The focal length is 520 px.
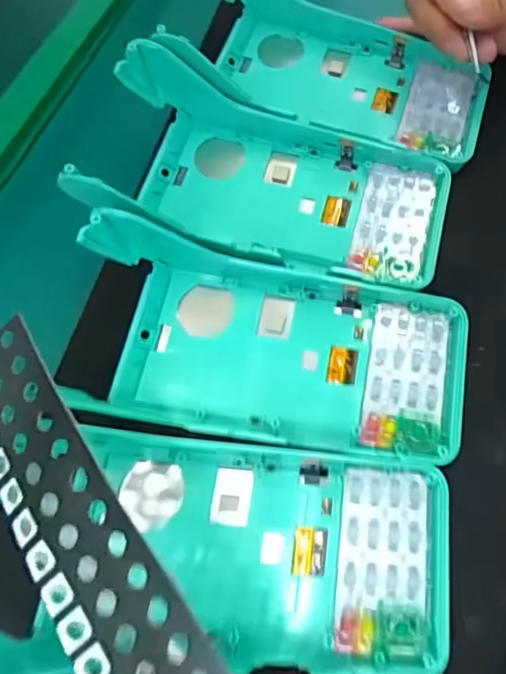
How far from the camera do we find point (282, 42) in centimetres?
29.5

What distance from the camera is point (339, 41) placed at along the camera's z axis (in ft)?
0.922

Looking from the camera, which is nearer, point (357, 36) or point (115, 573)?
point (115, 573)

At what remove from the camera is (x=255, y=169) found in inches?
10.79

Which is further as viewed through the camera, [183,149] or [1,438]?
[183,149]

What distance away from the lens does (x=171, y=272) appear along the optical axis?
0.264 m

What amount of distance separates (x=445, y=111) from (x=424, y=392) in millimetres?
157

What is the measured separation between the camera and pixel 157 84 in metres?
0.261

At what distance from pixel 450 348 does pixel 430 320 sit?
1.6cm

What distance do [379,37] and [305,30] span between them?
1.77 inches

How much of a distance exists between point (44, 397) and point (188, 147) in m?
0.156

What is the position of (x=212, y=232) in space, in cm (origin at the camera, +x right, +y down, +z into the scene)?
(-1.8, -5.5, 26.1)

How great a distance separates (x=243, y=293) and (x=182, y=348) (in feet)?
0.122

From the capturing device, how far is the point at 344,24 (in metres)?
0.272

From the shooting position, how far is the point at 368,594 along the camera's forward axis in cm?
21.7

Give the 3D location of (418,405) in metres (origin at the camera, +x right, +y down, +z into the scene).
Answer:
(0.076, 0.029, 0.230)

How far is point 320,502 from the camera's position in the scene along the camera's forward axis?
230 millimetres

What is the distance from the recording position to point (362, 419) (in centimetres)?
23.3

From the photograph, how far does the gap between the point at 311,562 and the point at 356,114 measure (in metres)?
0.222

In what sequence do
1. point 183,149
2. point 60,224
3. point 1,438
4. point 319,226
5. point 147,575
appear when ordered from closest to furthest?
1. point 147,575
2. point 1,438
3. point 319,226
4. point 183,149
5. point 60,224

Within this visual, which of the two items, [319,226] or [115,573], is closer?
[115,573]

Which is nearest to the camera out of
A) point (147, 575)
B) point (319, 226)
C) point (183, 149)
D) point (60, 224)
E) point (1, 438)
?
point (147, 575)

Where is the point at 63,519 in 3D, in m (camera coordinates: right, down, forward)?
(-0.055, 0.053, 0.188)
